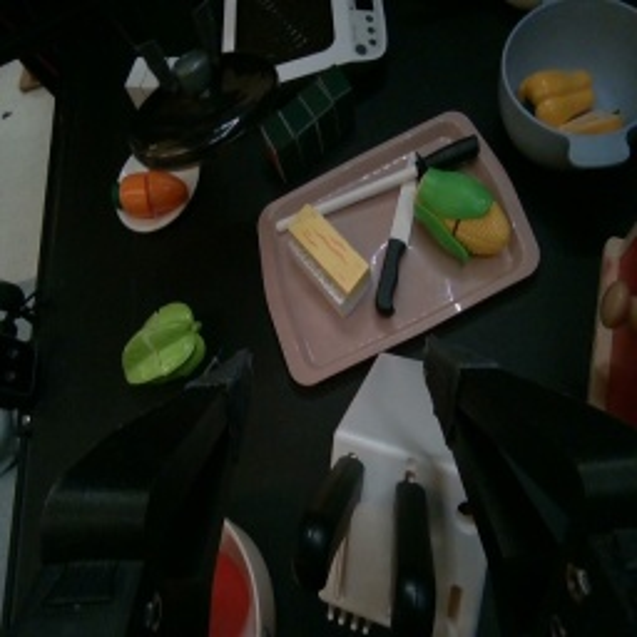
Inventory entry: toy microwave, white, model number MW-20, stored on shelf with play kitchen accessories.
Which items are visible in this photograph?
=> A pink tray, knives, a toy ear of corn, a yellow-topped block, a blue-grey bowl with yellow pieces, an orange toy vegetable on a white dish, a green toy vegetable, a dark lid, a white appliance and black gripper fingers are visible.
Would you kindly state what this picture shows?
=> The picture shows a robotic gripper positioned above a dark table set with toy food, a pink tray and assorted kitchen items.
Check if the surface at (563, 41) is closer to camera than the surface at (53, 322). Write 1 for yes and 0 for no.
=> 1
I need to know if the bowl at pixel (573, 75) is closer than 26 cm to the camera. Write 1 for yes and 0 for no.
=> 0
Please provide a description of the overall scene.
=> A dark tabletop holds a pink tray with two knives, a yellow-topped block and a toy ear of corn. Around the tray are a toy carrot on a small white dish, a green leafy or pepper-like item, a blue-grey bowl of yellow pieces and a white holder with black-handled utensils. Two black gripper fingers extend into the view from the bottom.
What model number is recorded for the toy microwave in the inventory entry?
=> MW-20
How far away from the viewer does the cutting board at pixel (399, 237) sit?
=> about 33.8 cm
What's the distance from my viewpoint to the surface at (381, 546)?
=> about 17.0 cm
